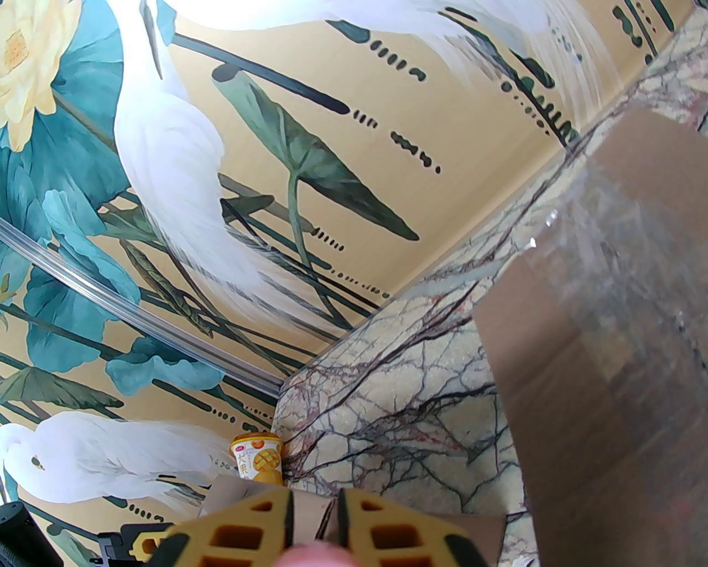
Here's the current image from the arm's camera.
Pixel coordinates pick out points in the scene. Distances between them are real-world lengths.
Compute the norm of the vector from point (x=255, y=410) to point (x=364, y=395). -> 40.8 cm
For this image, determine the depth of point (x=547, y=102). -> 33.8 cm
If I'm looking through this camera, how far away is point (x=515, y=388)? -> 11.5 cm
Looking from the camera, how much further away is point (x=116, y=388) than point (x=364, y=395)? -> 16.5 cm
How far are point (x=116, y=388) and point (x=613, y=312) from each other? -> 80.9 cm
Can you tell how far point (x=366, y=521) is from the camera? -> 6.6 cm
Estimate depth: point (x=255, y=410). -> 83.0 cm
